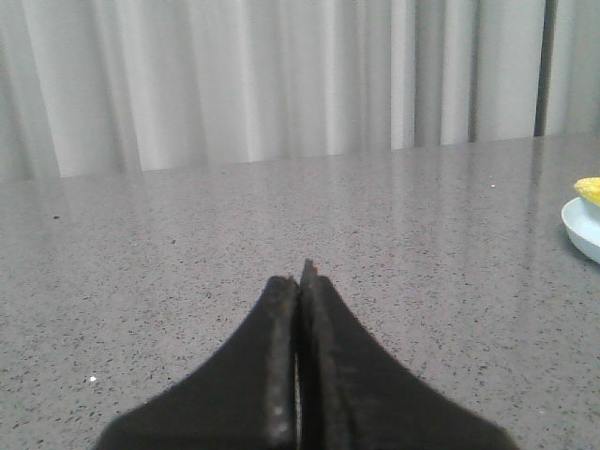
Need depth of the spot at pixel (63,350) from the camera. (in mm) No need to be exact. Leave out the unit. Answer: 290
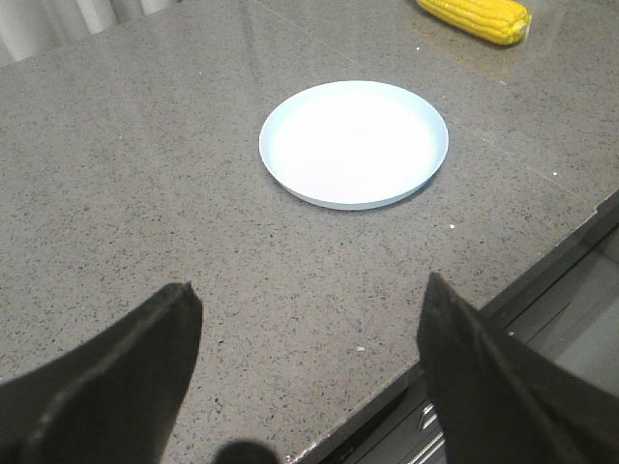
Need depth of the spot at pixel (238,236) from the camera. (in mm) No need to be exact. Leave out the unit. Answer: 413
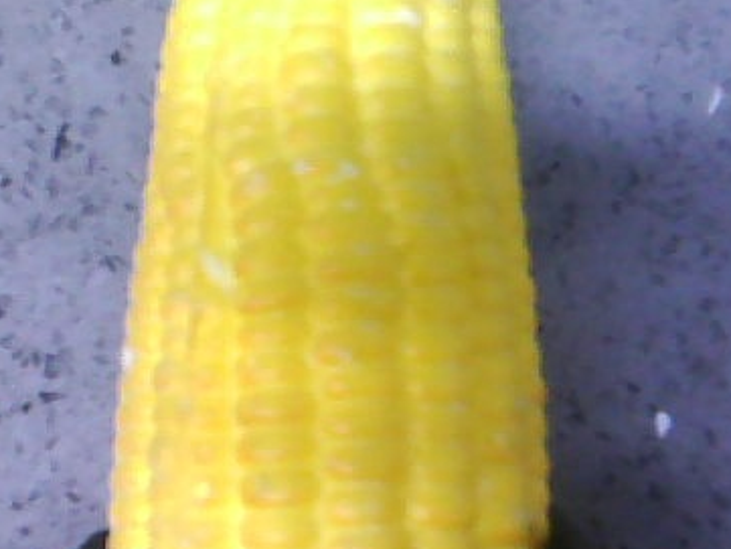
Need depth of the spot at pixel (600,312) from the camera. (in mm) No need to be exact. Leave out the unit. Answer: 152
